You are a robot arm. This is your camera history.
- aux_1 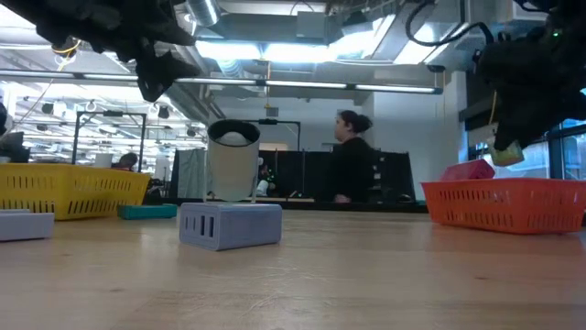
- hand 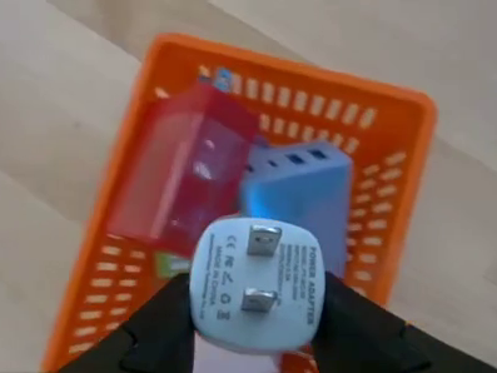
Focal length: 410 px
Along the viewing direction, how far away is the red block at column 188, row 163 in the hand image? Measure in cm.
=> 13.5 cm
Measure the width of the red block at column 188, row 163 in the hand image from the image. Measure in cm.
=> 4.4 cm
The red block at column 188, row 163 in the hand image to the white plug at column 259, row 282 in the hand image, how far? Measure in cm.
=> 5.9 cm
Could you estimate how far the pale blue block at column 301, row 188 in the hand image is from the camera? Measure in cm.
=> 15.2 cm
